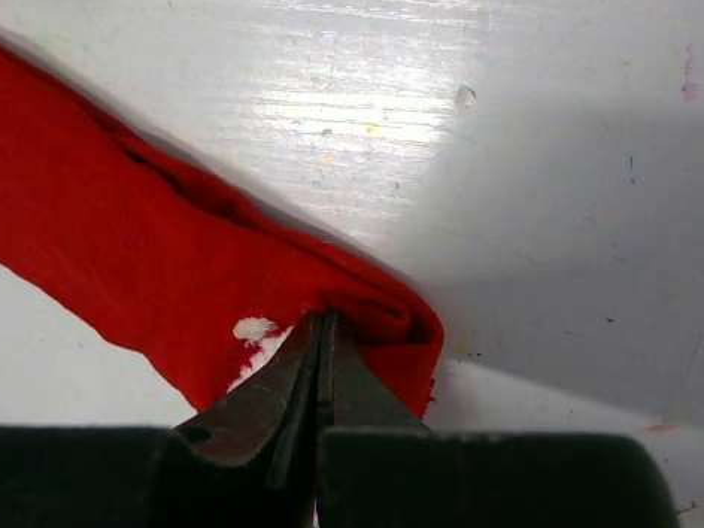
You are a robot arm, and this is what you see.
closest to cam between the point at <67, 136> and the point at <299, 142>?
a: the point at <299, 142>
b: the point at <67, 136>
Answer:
a
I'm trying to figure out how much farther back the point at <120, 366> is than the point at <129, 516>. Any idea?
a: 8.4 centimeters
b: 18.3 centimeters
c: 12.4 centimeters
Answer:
b
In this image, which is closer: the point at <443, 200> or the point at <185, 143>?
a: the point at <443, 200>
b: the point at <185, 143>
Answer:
a
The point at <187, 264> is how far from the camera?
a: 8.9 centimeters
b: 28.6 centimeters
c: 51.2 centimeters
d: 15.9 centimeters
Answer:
d
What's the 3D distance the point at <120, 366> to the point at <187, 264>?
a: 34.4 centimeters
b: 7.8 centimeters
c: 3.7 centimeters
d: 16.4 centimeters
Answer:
b
